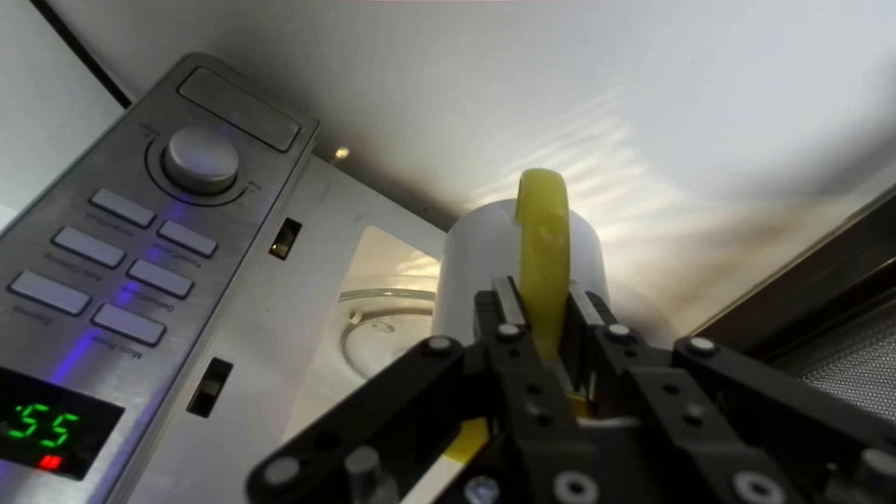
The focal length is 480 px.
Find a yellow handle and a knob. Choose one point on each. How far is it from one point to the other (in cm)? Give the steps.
Yellow handle: at (542, 204), depth ≈ 16.2 cm
Knob: at (200, 152), depth ≈ 22.0 cm
Difference across the image ≈ 14.8 cm
Depth difference = 22.0 − 16.2 = 5.8 cm
Distance = √(difference across the image² + depth difference²) = √(14.8² + 5.8²) = 15.9 cm
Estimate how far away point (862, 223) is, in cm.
27.3
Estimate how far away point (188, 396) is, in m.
0.206
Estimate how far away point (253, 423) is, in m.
0.216
